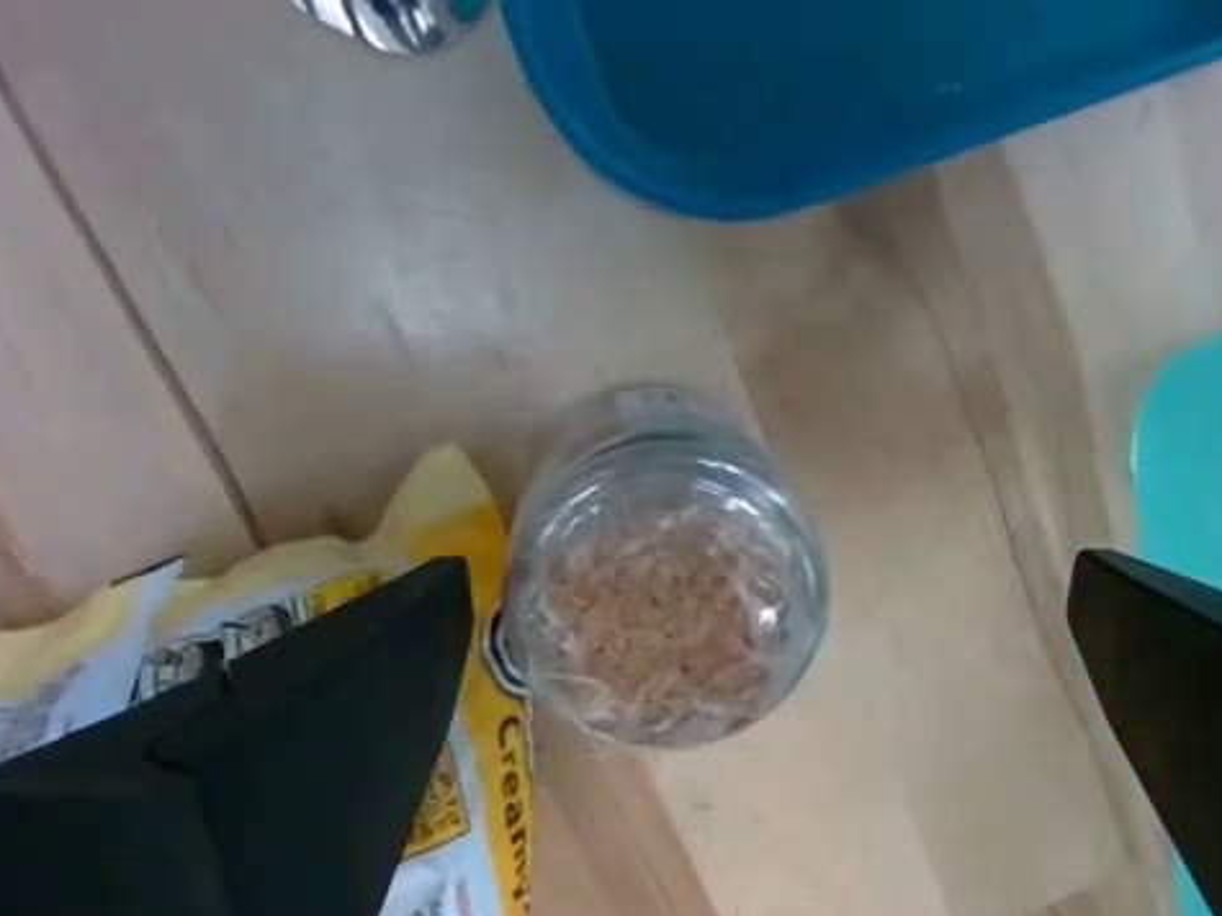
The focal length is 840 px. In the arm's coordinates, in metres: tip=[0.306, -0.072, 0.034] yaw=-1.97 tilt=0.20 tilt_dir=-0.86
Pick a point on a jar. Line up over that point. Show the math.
Jar: at (670, 562)
Where the gripper would land: (796, 602)
Gap right in the image: about -0.016 m
Gap up in the image: about 0.010 m
Image right, in the arm's axes = (cos(yaw), sin(yaw)) = (cos(-1.97), sin(-1.97)) = (-0.389, -0.921)
Image up, in the arm's axes = (-sin(yaw), cos(yaw)) = (0.921, -0.389)
Move = gap right * image right + gap up * image up = -0.016 * (-0.389, -0.921) + 0.010 * (0.921, -0.389) = (0.015, 0.011) m
New position = tip + move = (0.306, -0.072) + (0.015, 0.011) = (0.321, -0.061) m
Length of the move = sqrt(0.015^2 + 0.011^2) = 0.019 m
Lined up to begin with (within 0.02 m)? 0.019 < 0.02, so yes
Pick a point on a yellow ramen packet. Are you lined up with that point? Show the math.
Yellow ramen packet: at (6, 690)
Where the gripper would land: (796, 602)
Gap right in the image: about -0.110 m
Gap up in the image: about -0.016 m
Image right, in the arm's axes = (cos(yaw), sin(yaw)) = (cos(-1.97), sin(-1.97)) = (-0.389, -0.921)
Image up, in the arm's axes = (-sin(yaw), cos(yaw)) = (0.921, -0.389)
Move = gap right * image right + gap up * image up = -0.110 * (-0.389, -0.921) + (-0.016) * (0.921, -0.389) = (0.028, 0.108) m
New position = tip + move = (0.306, -0.072) + (0.028, 0.108) = (0.334, 0.036) m
Length of the move = sqrt(0.028^2 + 0.108^2) = 0.112 m
Lined up (within 0.02 m)? 0.112 >= 0.02, so no
